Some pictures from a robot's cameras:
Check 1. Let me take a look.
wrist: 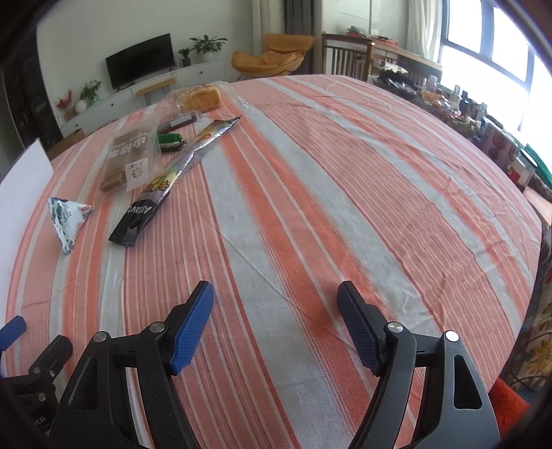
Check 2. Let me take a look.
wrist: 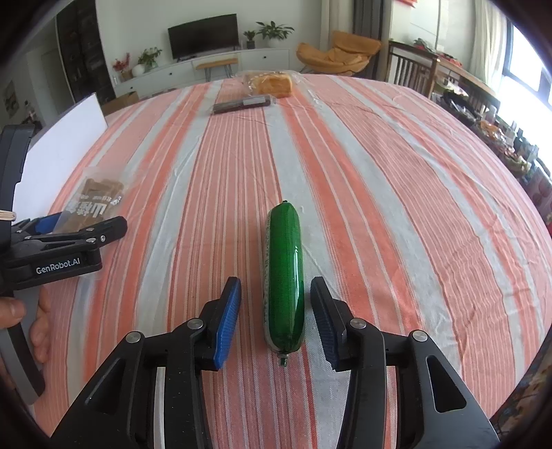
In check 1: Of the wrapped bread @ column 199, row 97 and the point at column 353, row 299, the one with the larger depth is the wrapped bread @ column 199, row 97.
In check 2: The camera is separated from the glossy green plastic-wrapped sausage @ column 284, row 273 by 0.11 metres.
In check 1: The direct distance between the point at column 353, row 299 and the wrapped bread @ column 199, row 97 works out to 0.36 metres.
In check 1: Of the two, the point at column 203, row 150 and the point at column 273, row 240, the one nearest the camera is the point at column 273, row 240.
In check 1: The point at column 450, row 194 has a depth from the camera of 0.18 metres.
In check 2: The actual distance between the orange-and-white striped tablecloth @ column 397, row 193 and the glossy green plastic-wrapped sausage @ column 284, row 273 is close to 0.14 metres.
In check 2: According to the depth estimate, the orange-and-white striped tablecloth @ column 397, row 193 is 0.17 metres from the camera.
